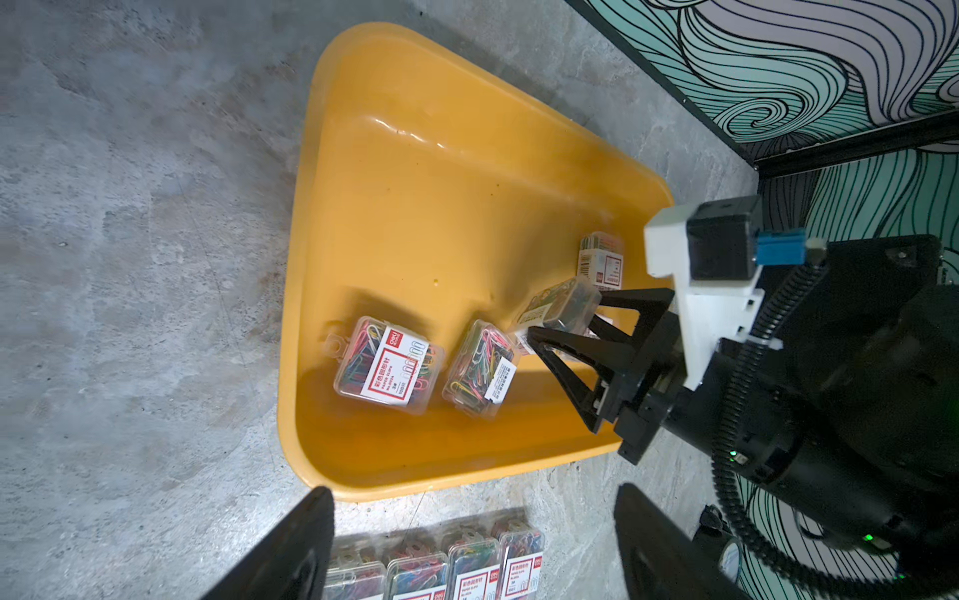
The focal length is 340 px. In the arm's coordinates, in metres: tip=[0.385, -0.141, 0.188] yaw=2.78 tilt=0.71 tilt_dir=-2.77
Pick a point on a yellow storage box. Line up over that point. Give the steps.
Yellow storage box: at (414, 207)
Spot straight below the gripper: (350, 384)
Error right in the image ~ 0.054 m
Error up in the image ~ 0.121 m
Image right, in the arm's axes = (cos(yaw), sin(yaw)) = (cos(2.78), sin(2.78)) = (-0.935, 0.354)
Image up, in the arm's axes = (-sin(yaw), cos(yaw)) = (-0.354, -0.935)
Move = error right * image right + error up * image up = 0.054 * (-0.935, 0.354) + 0.121 * (-0.354, -0.935) = (-0.093, -0.094) m
Target = tip + move = (0.385, -0.141) + (-0.093, -0.094) = (0.292, -0.235) m
Distance to move = sqrt((-0.093)**2 + (-0.094)**2) = 0.132 m
Already lined up (within 0.02 m)? 0.132 >= 0.02, so no
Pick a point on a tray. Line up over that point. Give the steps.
Tray: at (400, 240)
Spot straight below the gripper: (350, 384)
Error right in the image ~ 0.042 m
Error up in the image ~ 0.095 m
Image right, in the arm's axes = (cos(yaw), sin(yaw)) = (cos(2.78), sin(2.78)) = (-0.935, 0.354)
Image up, in the arm's axes = (-sin(yaw), cos(yaw)) = (-0.354, -0.935)
Move = error right * image right + error up * image up = 0.042 * (-0.935, 0.354) + 0.095 * (-0.354, -0.935) = (-0.073, -0.074) m
Target = tip + move = (0.385, -0.141) + (-0.073, -0.074) = (0.312, -0.215) m
Distance to move = sqrt((-0.073)**2 + (-0.074)**2) = 0.104 m
Already lined up (within 0.02 m)? 0.104 >= 0.02, so no
